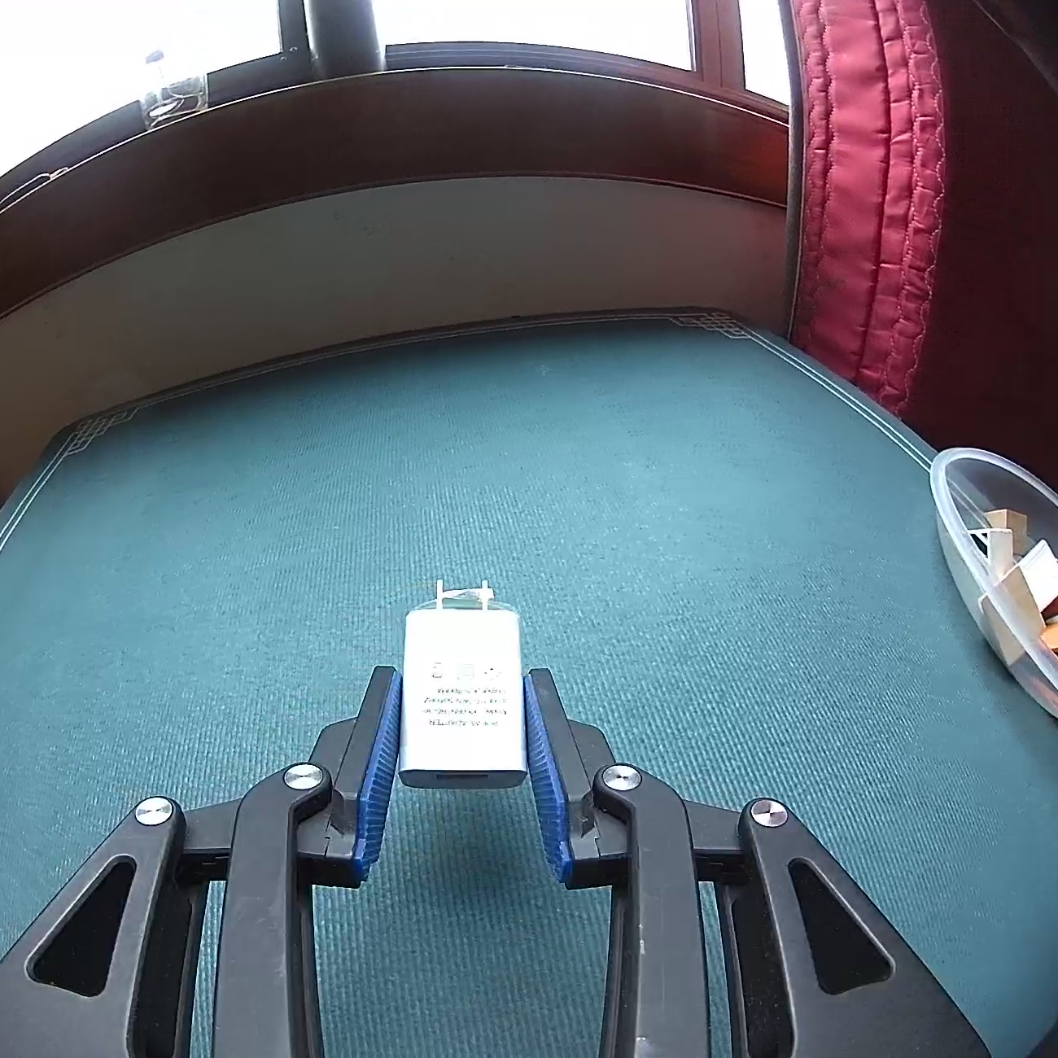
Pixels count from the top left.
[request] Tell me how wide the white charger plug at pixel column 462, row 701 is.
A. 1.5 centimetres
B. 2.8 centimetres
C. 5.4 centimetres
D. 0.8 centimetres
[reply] B.
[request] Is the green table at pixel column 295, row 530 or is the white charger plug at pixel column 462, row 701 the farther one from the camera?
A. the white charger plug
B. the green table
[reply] B.
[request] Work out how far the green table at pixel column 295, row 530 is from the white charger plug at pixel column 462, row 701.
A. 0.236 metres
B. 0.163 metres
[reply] B.
